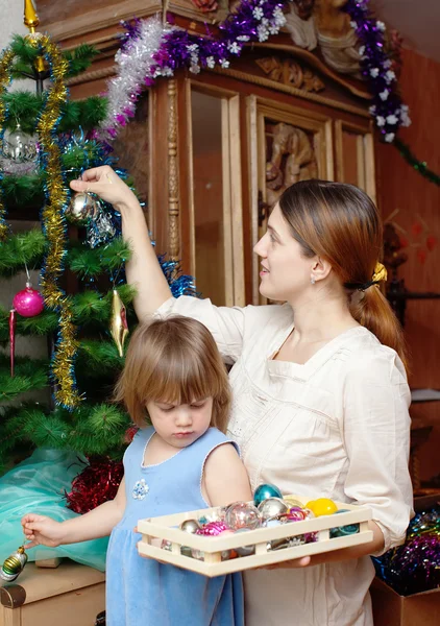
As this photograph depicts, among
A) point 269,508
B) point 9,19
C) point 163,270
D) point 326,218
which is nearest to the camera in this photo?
point 269,508

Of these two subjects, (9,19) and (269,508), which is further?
(9,19)

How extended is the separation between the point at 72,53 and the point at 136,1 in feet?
1.35

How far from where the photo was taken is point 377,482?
1.49m

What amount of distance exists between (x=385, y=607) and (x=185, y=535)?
1.09 metres

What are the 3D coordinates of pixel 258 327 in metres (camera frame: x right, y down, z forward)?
(0.10, 0.04, 1.95)

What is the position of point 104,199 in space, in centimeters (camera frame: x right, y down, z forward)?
(-29, -28, 190)

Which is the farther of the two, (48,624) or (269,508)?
(48,624)

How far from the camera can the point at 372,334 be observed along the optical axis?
170 cm

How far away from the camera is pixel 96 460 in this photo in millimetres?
1922

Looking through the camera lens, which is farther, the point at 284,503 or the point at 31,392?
the point at 31,392

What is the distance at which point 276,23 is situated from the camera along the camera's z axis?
8.56ft

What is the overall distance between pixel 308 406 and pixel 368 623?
0.51m

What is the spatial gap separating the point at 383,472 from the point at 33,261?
0.96 meters

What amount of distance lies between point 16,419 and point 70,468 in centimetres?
27

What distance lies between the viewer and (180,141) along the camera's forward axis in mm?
2387

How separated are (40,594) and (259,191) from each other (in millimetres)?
1579

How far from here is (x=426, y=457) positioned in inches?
191

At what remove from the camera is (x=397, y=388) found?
1544mm

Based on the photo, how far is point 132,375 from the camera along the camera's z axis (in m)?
1.58

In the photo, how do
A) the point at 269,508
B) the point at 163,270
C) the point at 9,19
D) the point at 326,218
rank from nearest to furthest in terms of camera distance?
the point at 269,508 < the point at 326,218 < the point at 163,270 < the point at 9,19

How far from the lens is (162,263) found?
212 centimetres

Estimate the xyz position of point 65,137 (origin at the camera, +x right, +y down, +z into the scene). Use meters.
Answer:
(-0.39, -0.44, 1.91)
